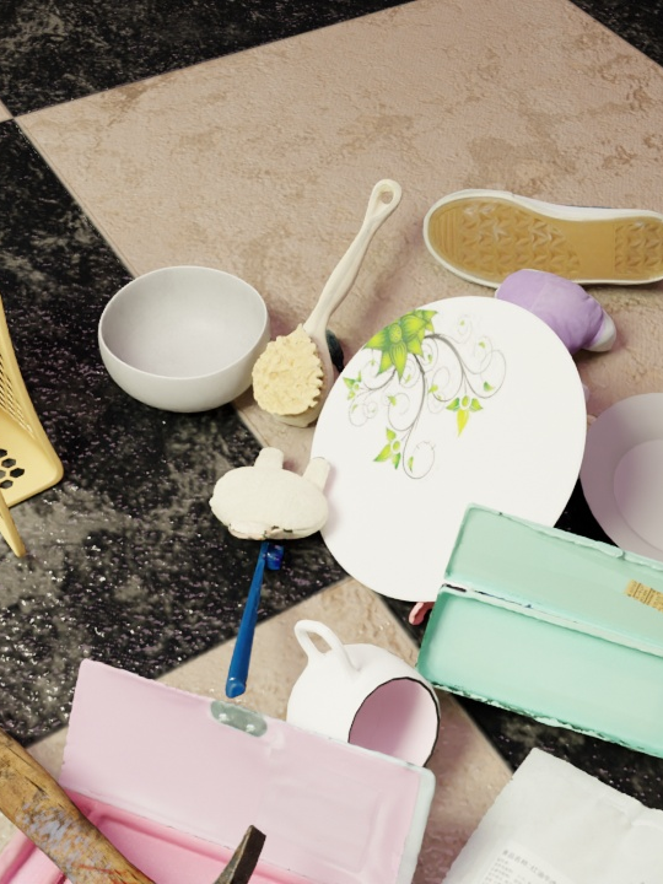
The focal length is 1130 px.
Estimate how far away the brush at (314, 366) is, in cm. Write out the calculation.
Opposite edges: (387, 179), (273, 417)
Actual size parallel to the image plane ≈ 22.1 cm
Size in the image = √((387 - 273)² + (417 - 179)²) = 264 px
Depth = focal length × actual size / size in the image = 1130 × 22.1 / 264 = 94.6 cm
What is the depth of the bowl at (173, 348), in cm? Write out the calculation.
Opposite edges: (97, 336), (269, 336)
Actual size parallel to the image plane ≈ 14.0 cm
Size in the image = 269 - 97 = 172 px
Depth = focal length × actual size / size in the image = 1130 × 14.0 / 172 = 92.0 cm
